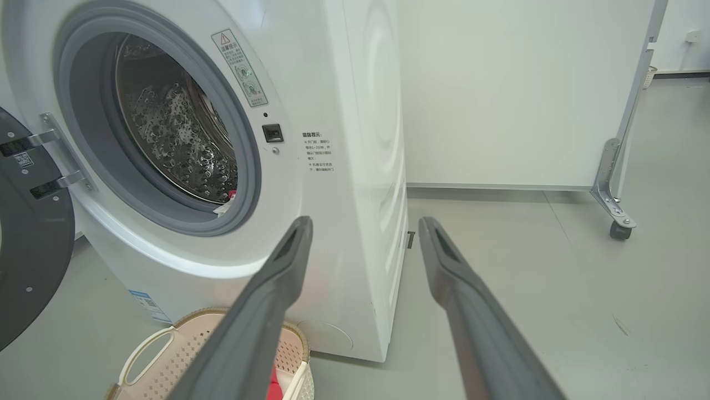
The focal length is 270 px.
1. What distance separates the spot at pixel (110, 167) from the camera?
Approximately 445 mm.
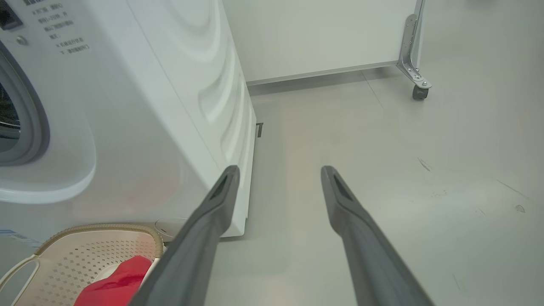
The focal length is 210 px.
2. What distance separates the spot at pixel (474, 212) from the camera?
Approximately 407 mm.
